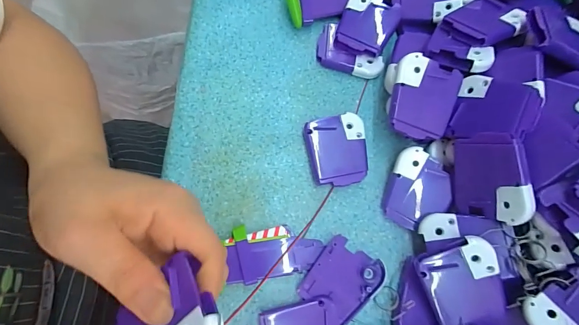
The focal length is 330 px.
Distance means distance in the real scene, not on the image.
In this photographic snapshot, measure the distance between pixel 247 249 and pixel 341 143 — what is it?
0.384 ft

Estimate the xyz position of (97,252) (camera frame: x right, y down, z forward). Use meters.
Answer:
(-0.089, 0.042, 0.154)

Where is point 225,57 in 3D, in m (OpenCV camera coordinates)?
(-0.061, -0.100, 0.314)

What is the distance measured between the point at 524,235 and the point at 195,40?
318 millimetres

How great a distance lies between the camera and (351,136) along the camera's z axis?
11.27 inches

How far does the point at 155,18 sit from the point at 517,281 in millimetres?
893

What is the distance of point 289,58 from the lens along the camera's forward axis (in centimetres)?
31.9

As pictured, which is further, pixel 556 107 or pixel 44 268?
pixel 44 268

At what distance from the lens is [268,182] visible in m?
0.282

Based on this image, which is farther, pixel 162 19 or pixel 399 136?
pixel 162 19

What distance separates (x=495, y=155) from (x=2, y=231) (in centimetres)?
34.0

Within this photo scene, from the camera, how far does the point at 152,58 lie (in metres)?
0.690

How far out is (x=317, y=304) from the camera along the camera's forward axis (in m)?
0.245

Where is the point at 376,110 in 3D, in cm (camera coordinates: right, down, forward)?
(8.1, -4.8, 30.8)

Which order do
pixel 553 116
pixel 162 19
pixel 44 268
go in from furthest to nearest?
pixel 162 19
pixel 44 268
pixel 553 116

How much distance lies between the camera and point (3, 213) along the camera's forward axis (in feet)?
0.753

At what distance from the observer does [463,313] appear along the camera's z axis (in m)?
0.236

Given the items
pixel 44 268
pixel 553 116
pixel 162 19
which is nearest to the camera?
pixel 553 116

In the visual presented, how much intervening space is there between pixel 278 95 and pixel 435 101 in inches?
5.29

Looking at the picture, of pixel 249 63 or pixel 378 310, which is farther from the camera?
pixel 249 63

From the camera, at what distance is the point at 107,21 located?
0.833m

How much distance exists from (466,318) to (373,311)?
0.211 feet

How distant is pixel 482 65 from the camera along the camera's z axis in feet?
0.862
